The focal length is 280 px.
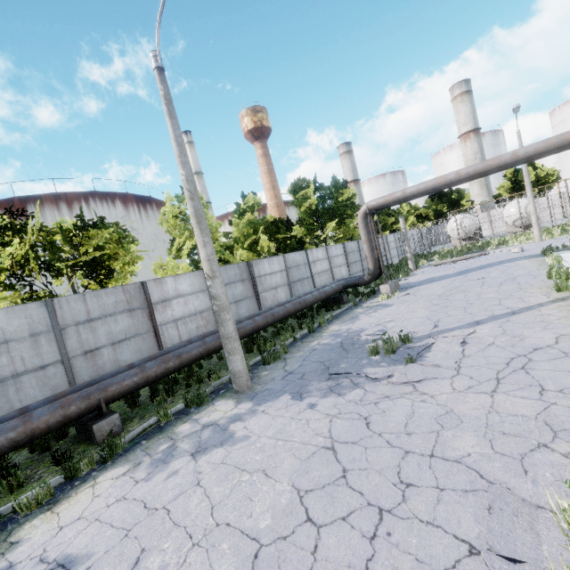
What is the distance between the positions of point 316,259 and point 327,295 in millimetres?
5988

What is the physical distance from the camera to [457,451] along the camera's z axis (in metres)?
3.83

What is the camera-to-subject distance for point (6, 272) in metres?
9.83

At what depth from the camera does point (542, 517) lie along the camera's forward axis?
2.77 metres

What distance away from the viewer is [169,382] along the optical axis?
9477 millimetres

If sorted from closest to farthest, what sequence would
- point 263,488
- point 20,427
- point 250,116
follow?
point 263,488 → point 20,427 → point 250,116

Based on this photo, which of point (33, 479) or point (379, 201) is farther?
point (379, 201)

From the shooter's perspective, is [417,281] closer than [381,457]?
No

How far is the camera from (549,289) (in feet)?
32.6

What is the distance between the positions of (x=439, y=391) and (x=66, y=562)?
6.13 m

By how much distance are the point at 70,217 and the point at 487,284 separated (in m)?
77.6

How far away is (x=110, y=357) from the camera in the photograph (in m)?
9.63

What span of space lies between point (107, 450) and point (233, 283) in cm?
924

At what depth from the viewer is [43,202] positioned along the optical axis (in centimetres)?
6150

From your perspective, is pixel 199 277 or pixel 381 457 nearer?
pixel 381 457

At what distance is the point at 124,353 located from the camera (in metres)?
9.97

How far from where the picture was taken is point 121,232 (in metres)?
13.2

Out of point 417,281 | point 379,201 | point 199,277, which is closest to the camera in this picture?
point 199,277

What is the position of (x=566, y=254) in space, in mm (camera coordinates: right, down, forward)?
(14975, -1632, 15141)

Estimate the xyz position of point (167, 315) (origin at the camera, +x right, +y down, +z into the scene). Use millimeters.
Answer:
(-4707, 1235, 11453)

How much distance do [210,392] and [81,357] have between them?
4494 millimetres

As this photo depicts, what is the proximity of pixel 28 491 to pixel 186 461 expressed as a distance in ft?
10.6

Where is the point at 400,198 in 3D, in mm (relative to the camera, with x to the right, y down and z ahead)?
(5956, -4485, 14719)
